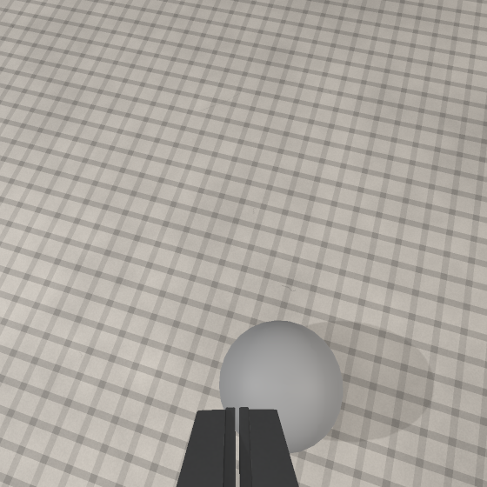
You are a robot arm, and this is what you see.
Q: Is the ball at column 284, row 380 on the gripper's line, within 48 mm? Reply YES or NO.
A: YES.
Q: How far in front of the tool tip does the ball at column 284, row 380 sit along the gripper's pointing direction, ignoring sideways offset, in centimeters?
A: 4.7 cm.
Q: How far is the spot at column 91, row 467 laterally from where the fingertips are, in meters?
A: Left by 0.076 m.
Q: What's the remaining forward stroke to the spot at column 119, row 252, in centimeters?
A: 14.0 cm.
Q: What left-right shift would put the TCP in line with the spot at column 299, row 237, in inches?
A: Right by 1.5 in.
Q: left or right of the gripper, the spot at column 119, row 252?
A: Left.
